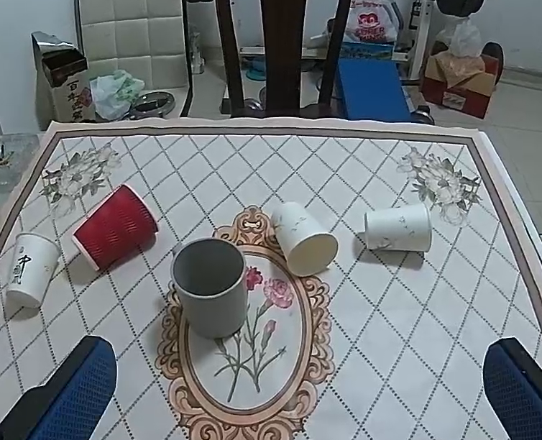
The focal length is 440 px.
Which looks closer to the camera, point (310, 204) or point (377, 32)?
point (310, 204)

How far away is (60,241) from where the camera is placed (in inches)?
25.31

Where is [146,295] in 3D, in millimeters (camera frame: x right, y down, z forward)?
(-169, 102, 579)

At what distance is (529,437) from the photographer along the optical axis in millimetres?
81

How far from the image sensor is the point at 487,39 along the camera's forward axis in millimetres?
2381

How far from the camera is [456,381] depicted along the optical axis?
19.13 inches

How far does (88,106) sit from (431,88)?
175.0cm

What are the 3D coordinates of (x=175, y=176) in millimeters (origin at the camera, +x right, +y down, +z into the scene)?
(-163, -73, 744)

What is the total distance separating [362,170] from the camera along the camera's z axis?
2.475ft

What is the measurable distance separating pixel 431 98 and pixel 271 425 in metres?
2.178

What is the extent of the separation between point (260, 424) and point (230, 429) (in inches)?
1.35

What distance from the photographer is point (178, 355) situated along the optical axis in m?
0.519

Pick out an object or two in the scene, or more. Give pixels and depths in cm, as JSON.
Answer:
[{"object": "grey mug", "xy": [210, 277], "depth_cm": 52.8}, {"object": "red ribbed paper cup", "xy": [116, 227], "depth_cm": 58.1}]

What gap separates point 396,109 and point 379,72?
266 millimetres

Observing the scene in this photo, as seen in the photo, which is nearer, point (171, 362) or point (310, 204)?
point (171, 362)

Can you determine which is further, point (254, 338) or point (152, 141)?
point (152, 141)

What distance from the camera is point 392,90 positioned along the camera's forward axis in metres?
1.891

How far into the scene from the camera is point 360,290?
23.05 inches
